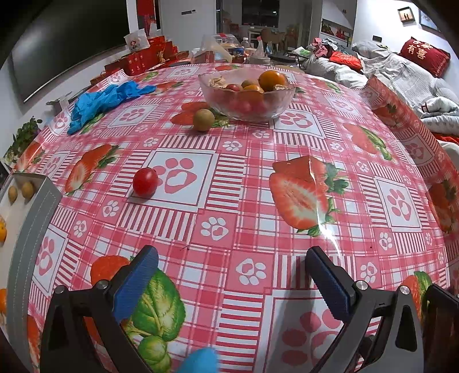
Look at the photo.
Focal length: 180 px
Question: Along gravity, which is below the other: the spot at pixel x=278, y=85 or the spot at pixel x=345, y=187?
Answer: spot at pixel x=345, y=187

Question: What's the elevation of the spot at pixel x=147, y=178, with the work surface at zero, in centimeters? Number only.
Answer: 2

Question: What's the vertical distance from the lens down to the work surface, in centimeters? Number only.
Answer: 12

